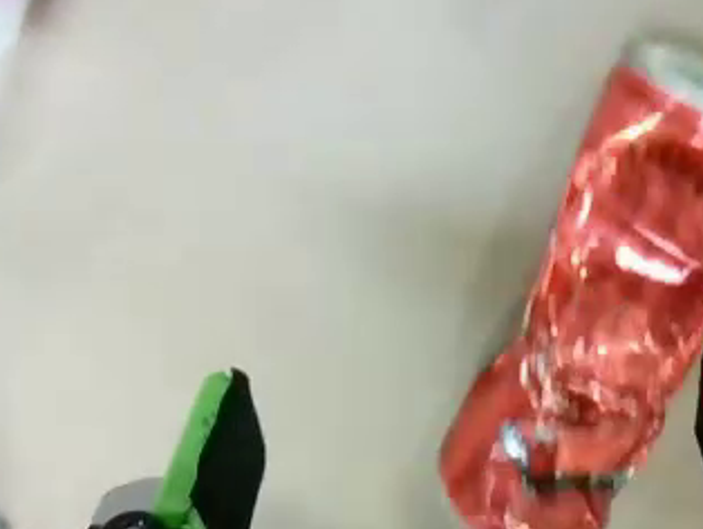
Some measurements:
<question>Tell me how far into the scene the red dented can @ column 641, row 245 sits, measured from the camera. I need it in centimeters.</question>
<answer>It's roughly 18.5cm from the lens.</answer>
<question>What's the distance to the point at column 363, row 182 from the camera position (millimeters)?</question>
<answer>The camera is 226mm from the point at column 363, row 182.</answer>
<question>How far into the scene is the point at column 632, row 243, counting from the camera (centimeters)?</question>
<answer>Maybe 18.6cm.</answer>
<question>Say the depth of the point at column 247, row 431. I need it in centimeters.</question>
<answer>13.8cm, roughly.</answer>
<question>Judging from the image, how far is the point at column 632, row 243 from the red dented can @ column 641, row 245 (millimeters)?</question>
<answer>Best guess: 2mm.</answer>
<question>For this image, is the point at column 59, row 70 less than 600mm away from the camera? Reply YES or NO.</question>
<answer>YES</answer>
